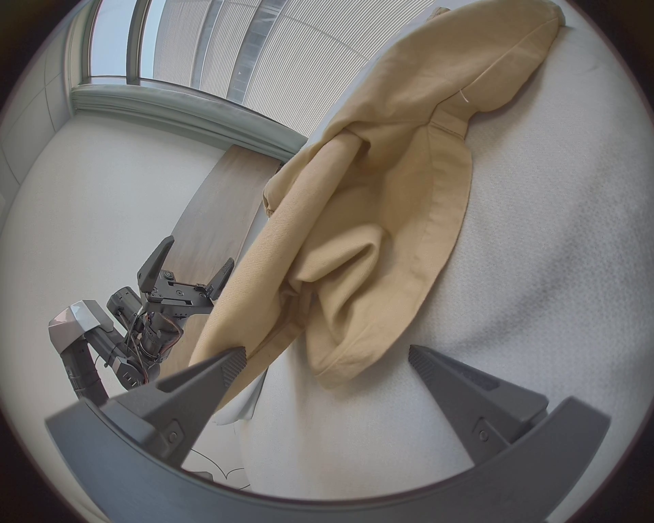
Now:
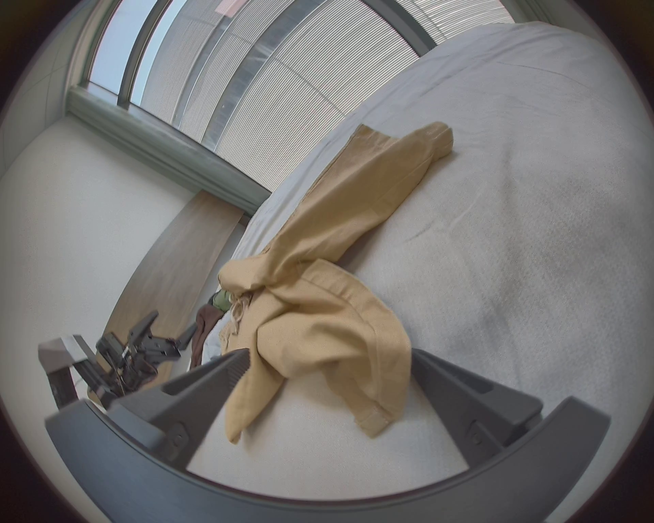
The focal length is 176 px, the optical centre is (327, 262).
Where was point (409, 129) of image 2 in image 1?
out of view
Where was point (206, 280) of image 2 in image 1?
[248, 233]
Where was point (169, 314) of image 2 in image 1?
[210, 272]
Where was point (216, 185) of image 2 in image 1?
[248, 137]
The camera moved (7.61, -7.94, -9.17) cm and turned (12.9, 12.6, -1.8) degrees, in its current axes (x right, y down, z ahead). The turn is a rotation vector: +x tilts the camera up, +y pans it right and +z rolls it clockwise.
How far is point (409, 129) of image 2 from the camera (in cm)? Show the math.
Same point in image 1: out of view, so can't triangulate
Depth ≈ 19.9 cm
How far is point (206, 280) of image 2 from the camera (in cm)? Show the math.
Same point in image 1: (248, 233)
Lens distortion: too large to triangulate
Depth ≈ 95.2 cm
